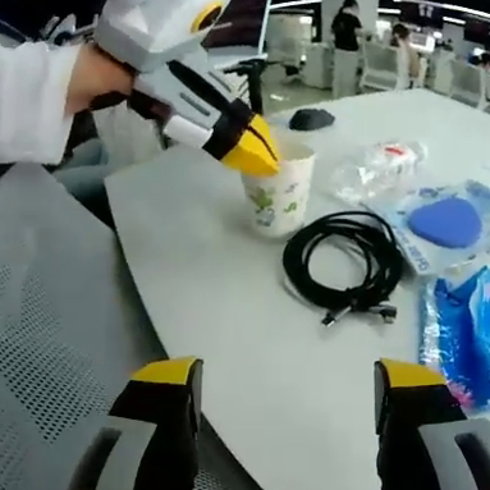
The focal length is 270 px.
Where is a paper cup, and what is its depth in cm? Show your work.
Pixel: (276, 198)
Opposite edges: (244, 181), (308, 190)
Span in pixels = √((308 − 244)² + (190 − 181)²) = 65 px
True span ≈ 6.0 cm
Depth = focal length × true span ÷ span in pixels = 270 × 6.0 ÷ 65 = 24.9 cm
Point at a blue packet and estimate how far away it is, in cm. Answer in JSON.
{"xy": [470, 320], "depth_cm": 17.4}
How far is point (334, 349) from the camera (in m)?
0.189
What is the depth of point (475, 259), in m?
0.225
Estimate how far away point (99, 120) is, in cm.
122.6
